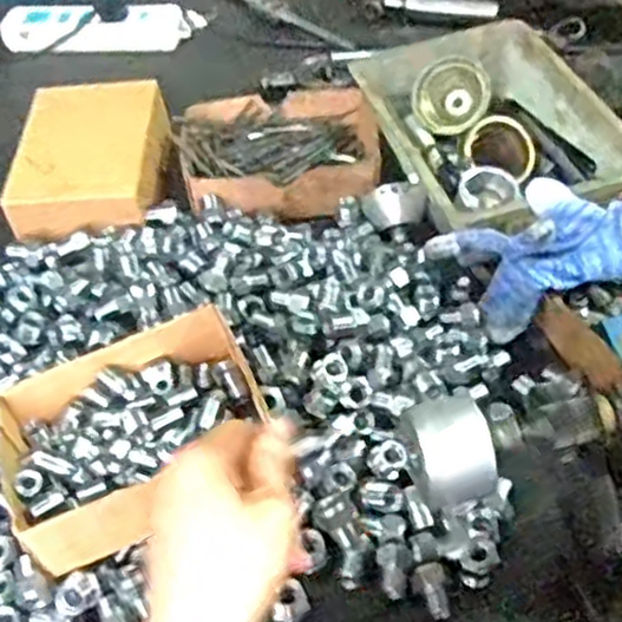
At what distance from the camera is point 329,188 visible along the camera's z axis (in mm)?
744

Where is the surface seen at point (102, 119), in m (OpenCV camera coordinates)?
(-0.188, -0.171, 0.771)

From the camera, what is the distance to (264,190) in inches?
28.74

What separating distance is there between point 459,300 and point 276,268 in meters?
0.142

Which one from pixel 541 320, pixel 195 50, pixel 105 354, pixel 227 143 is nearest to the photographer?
pixel 105 354

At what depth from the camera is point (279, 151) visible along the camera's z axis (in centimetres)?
77.5

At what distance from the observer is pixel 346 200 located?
739 millimetres

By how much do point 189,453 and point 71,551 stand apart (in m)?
0.165

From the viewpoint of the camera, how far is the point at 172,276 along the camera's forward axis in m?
0.670

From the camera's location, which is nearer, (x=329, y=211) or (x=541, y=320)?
(x=541, y=320)

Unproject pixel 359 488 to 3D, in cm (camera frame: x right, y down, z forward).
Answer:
(3.1, 11.3, 53.9)

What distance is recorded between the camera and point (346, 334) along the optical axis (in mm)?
592

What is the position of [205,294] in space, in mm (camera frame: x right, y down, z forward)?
(-81, -13, 655)

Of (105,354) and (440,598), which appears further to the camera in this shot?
(105,354)

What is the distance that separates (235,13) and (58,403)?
617mm

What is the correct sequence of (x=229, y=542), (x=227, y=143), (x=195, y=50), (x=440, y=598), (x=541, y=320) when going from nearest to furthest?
(x=229, y=542) → (x=440, y=598) → (x=541, y=320) → (x=227, y=143) → (x=195, y=50)

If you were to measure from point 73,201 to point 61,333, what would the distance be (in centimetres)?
12.7

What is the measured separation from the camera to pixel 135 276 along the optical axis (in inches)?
26.32

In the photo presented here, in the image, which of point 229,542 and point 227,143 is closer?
point 229,542

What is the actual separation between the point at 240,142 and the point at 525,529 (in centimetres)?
44.3

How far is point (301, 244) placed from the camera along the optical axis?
688 millimetres

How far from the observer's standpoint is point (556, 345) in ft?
2.046

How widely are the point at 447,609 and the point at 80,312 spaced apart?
0.359 meters
